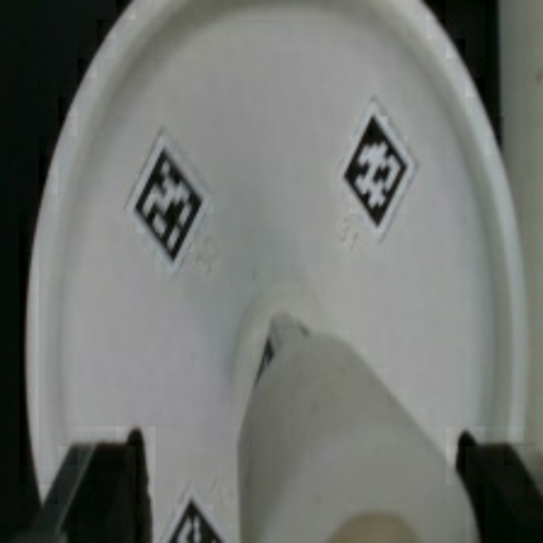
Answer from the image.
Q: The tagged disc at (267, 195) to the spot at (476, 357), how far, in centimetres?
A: 10.0
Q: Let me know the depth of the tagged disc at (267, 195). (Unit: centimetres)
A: 16.2
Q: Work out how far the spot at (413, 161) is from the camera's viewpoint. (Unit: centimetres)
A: 16.4
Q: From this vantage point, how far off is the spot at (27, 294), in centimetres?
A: 16.3
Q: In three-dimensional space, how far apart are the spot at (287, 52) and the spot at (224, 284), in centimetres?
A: 6.1
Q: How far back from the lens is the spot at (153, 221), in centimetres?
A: 15.9
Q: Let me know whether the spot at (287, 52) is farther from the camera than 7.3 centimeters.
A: Yes
